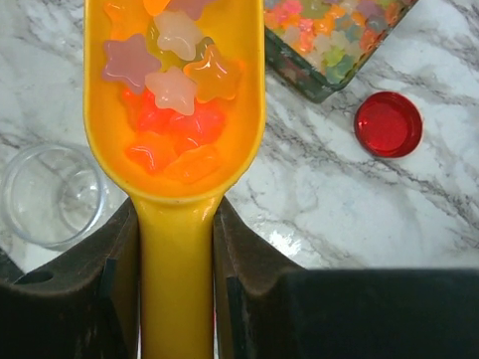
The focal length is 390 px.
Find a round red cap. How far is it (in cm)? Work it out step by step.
Pixel: (389, 125)
Endpoints: (355, 124), (421, 124)
Span in pixels = 421 - 355 = 66 px
Physical span: about 6.5 cm
Distance = focal length * physical span / span in pixels = 390 * 6.5 / 66 = 38.4 cm
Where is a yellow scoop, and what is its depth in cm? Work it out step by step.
Pixel: (175, 210)
Endpoints: (91, 148), (256, 148)
Span in pixels = 256 - 91 = 165 px
Physical span: about 5.1 cm
Distance = focal length * physical span / span in pixels = 390 * 5.1 / 165 = 12.1 cm
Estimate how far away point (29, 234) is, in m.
0.347
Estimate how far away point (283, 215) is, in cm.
36.3
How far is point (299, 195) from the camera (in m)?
0.367
